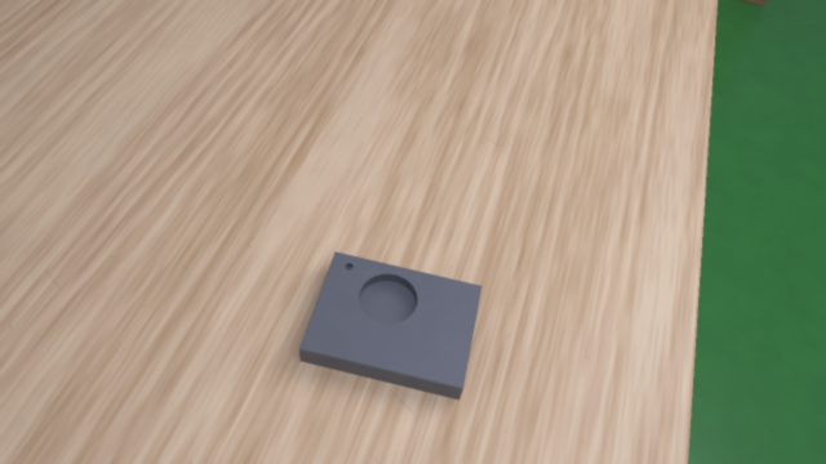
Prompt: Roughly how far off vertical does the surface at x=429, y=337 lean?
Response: Roughly 90°.

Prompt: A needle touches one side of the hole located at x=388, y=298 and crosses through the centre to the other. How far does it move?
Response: Roughly 33mm.

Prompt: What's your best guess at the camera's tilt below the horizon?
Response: Roughly 52°.

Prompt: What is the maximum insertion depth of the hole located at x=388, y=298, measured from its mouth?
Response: Roughly 7mm.

